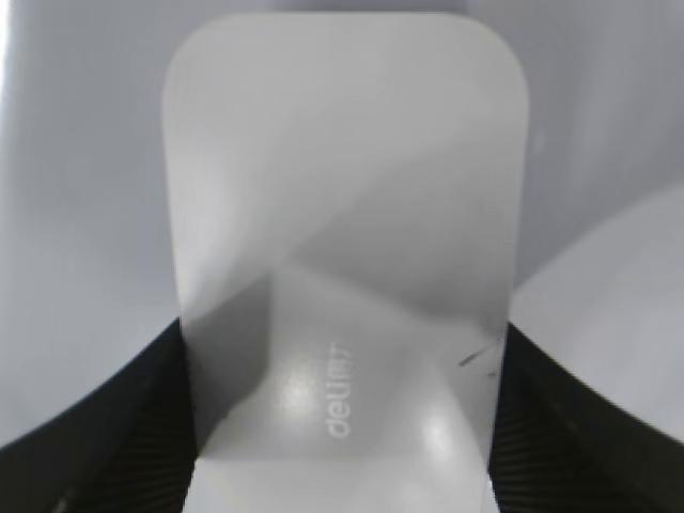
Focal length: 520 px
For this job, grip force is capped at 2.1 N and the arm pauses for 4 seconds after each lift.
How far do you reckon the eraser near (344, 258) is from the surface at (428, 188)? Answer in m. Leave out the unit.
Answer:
0.019
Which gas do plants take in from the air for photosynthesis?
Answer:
Carbon dioxide
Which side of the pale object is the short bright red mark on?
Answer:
The right, but the mark is dark, not red
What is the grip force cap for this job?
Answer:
The grip force is capped at 2.1 N.
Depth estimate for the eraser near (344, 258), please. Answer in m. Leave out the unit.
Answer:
0.093
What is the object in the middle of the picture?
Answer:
A white rounded block, probably an eraser
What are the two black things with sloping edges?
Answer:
Probably the gripper's fingers
